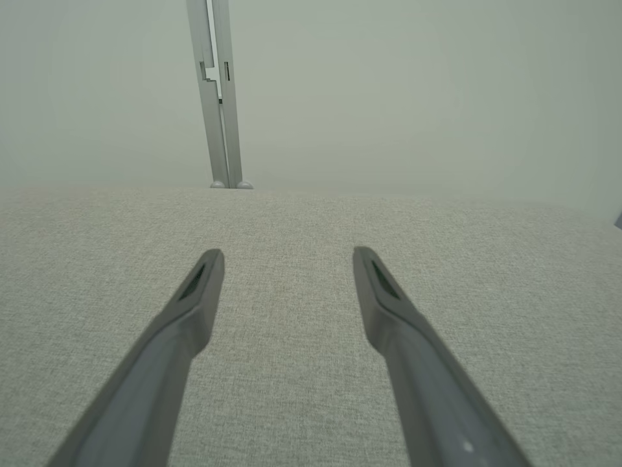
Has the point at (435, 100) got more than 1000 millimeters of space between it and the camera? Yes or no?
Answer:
No.
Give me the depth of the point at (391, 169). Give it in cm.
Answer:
75.7 centimeters.
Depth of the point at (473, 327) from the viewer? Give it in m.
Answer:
0.245 meters.
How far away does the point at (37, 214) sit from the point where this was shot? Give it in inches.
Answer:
13.9 inches.
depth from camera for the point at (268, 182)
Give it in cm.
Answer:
77.0 centimeters.
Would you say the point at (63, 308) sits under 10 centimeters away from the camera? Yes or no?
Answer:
No.
